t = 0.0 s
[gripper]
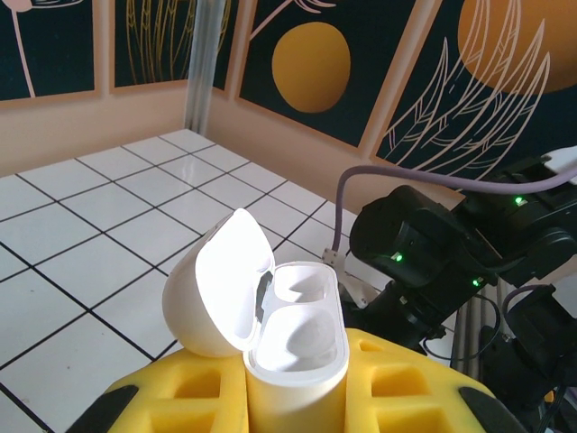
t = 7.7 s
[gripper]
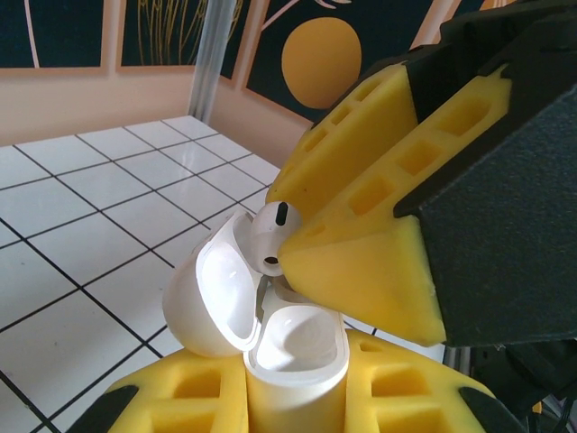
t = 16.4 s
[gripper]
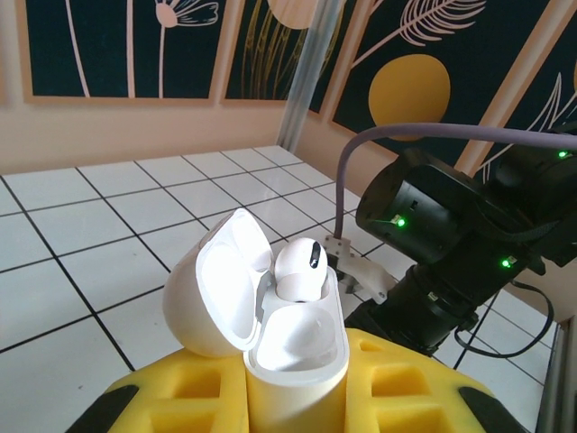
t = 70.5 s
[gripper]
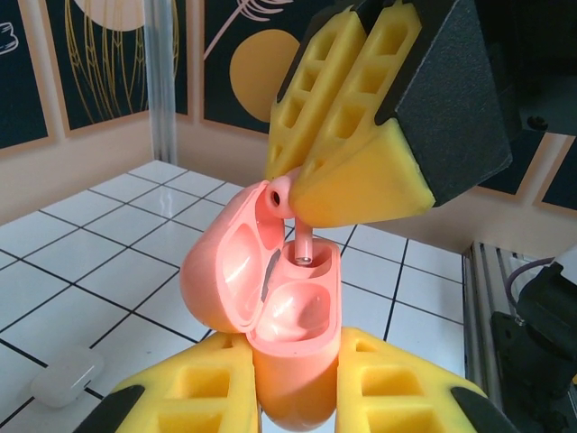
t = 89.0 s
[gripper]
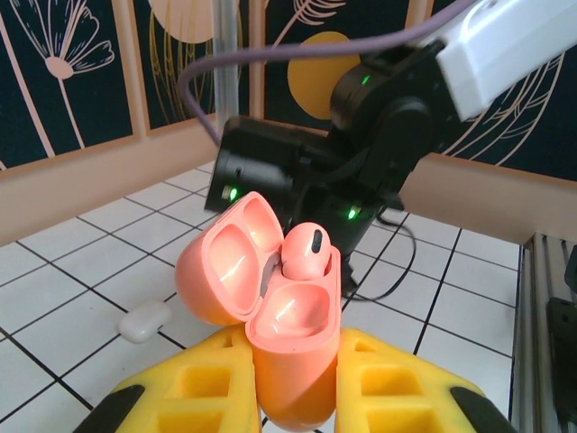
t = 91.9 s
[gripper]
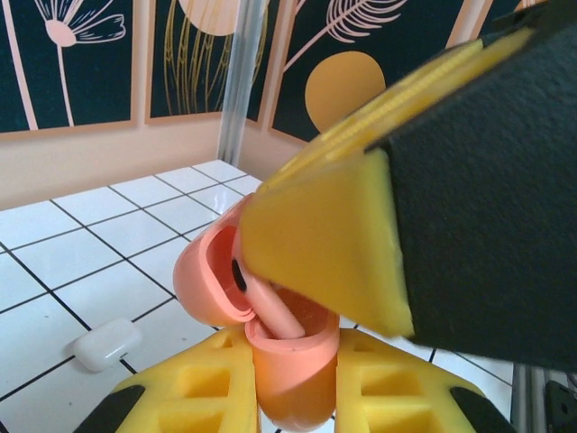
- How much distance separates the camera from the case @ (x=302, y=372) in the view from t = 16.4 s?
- 0.067 meters
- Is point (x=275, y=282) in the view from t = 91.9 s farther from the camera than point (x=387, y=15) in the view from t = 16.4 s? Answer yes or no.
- no
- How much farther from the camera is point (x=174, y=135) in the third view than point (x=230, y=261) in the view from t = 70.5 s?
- 0.614 meters
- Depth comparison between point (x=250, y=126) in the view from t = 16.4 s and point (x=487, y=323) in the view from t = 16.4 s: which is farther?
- point (x=250, y=126) in the view from t = 16.4 s
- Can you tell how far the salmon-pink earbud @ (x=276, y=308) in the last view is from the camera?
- 0.079 meters
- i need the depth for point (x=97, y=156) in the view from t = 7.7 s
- 0.598 meters
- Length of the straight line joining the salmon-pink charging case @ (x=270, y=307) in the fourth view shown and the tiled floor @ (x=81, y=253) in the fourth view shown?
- 0.532 meters
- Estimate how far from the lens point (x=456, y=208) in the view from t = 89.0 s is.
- 0.731 meters
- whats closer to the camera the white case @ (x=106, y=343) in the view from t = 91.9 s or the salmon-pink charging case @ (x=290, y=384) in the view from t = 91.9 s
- the salmon-pink charging case
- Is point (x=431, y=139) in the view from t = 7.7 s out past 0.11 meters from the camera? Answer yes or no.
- no
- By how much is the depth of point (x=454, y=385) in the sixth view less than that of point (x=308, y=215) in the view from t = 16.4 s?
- 0.610 meters
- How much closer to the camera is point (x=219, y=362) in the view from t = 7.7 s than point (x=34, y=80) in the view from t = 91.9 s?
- 0.428 meters
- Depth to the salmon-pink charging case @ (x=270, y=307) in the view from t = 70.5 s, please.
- 0.089 meters
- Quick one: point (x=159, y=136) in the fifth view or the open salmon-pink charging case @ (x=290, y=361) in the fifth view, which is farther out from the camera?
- point (x=159, y=136) in the fifth view
